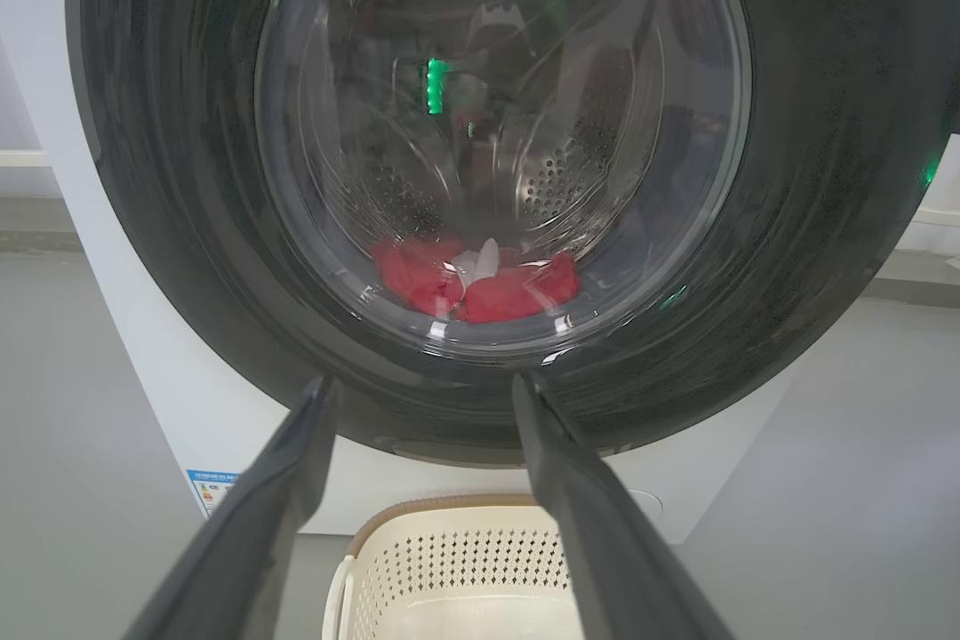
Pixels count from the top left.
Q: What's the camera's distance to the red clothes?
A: It's 38.6 cm away.
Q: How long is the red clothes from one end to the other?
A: My estimate is 10.5 cm.
